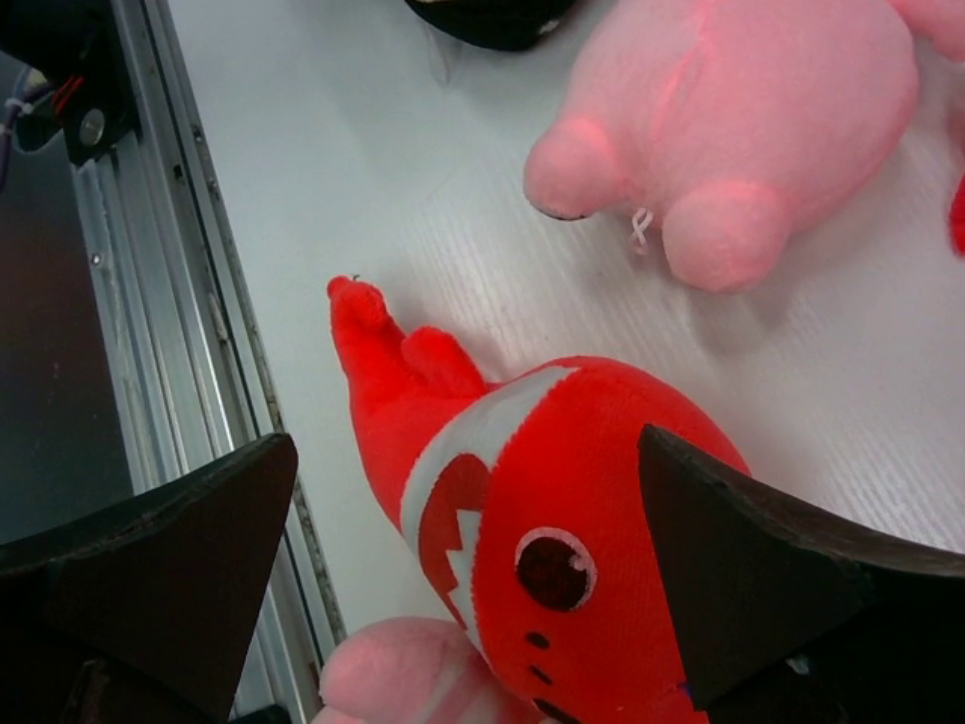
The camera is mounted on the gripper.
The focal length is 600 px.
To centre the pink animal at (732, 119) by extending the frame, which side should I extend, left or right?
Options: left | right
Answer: right
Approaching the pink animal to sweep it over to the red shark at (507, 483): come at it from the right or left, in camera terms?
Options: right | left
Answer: right
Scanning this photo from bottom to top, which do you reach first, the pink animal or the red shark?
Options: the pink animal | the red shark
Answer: the red shark
